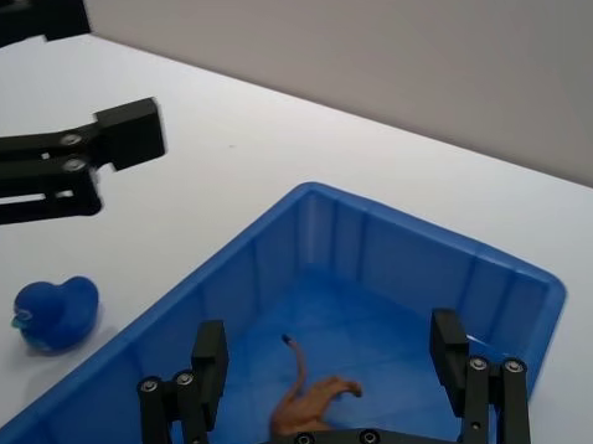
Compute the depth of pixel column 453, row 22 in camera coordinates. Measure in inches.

Approximately 18.0 inches.

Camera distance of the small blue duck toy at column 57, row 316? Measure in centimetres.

Close to 30.5 centimetres.

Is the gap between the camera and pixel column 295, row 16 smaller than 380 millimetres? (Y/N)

N.

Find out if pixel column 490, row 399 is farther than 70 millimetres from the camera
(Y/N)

Y.

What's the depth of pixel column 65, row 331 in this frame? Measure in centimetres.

Its depth is about 30.9 centimetres.

